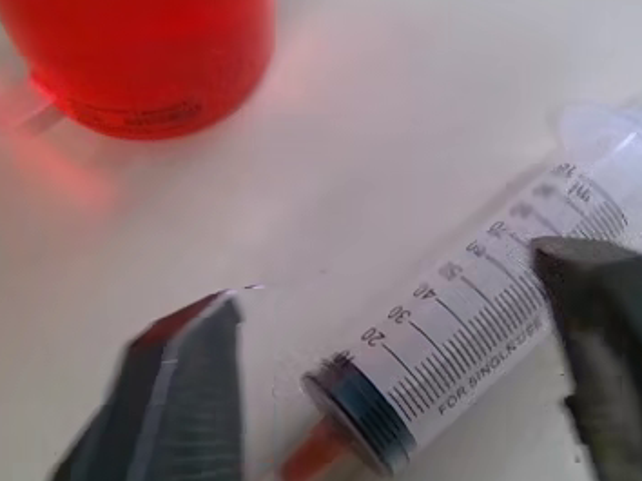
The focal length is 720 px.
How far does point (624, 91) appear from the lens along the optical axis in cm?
22.9

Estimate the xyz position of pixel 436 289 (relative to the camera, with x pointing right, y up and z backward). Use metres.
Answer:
(0.028, -0.012, -0.177)

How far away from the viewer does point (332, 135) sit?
8.63 inches

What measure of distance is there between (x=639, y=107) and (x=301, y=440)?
147 mm

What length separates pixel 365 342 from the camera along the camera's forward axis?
6.83 inches

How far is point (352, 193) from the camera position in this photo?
21.3cm

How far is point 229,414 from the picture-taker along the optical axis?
3.53 inches

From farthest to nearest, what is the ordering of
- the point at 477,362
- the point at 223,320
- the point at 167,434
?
1. the point at 477,362
2. the point at 223,320
3. the point at 167,434

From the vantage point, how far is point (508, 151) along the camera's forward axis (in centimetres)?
21.9

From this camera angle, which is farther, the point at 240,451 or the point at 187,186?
the point at 187,186

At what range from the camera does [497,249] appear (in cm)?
18.0

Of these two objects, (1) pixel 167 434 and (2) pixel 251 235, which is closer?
(1) pixel 167 434

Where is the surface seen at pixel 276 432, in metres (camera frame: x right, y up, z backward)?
(-0.012, -0.050, -0.185)

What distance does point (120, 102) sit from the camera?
0.197 metres

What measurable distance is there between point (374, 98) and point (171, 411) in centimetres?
16.7

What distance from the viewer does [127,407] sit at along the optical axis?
0.235 ft

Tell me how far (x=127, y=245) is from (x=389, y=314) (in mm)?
77

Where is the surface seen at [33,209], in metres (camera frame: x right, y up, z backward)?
(-0.082, 0.009, -0.204)

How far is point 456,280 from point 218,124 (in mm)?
89

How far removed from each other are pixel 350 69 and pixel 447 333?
0.315 feet

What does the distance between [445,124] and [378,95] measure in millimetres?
23

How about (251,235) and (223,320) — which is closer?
(223,320)

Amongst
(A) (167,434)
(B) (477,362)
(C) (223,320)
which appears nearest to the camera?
(A) (167,434)
